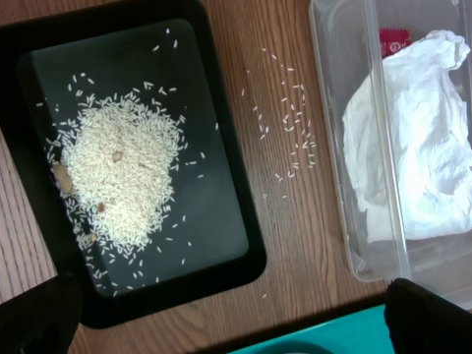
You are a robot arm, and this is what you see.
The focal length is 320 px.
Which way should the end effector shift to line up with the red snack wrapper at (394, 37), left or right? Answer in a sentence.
The side of the gripper that the red snack wrapper at (394, 37) is on is the right.
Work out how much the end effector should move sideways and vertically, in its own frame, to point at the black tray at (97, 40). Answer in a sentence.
The sideways and vertical offset from the gripper's axis to the black tray at (97, 40) is 12.6 centimeters left and 5.7 centimeters up.
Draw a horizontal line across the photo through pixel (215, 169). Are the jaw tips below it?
Yes.
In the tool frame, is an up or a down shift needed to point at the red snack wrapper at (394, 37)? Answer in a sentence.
To aim directly at the red snack wrapper at (394, 37), the end effector must shift, in its own frame, up.
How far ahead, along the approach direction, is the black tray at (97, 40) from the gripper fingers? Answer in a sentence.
For the fingertips to be even with the black tray at (97, 40), the arm must advance 24.6 centimeters.
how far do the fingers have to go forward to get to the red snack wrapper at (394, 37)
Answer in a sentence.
The fingertips would draw level with the red snack wrapper at (394, 37) after a forward move of 24.9 centimeters.
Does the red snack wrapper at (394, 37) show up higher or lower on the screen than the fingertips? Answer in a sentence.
The red snack wrapper at (394, 37) is higher in the 2D image.
